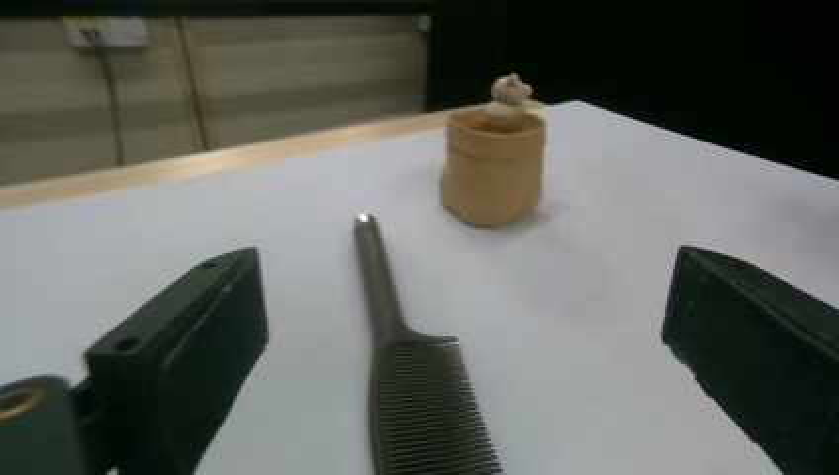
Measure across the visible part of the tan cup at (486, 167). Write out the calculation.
True size ≈ 7.5 cm
Edge pixels: (446, 165), (541, 172)
Apparent size = sqrt((541 - 446)^2 + (172 - 165)^2) = 95 px
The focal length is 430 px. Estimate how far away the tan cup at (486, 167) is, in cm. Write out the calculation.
Distance from the camera = focal length * true size / apparent size = 430 * 7.5 / 95 = 33.9 cm
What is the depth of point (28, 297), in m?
0.245
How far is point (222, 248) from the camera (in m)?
0.296
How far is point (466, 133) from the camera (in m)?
0.305
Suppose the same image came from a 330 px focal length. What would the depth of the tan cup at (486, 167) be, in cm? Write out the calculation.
Distance from the camera = focal length * true size / apparent size = 330 * 7.5 / 95 = 26.1 cm
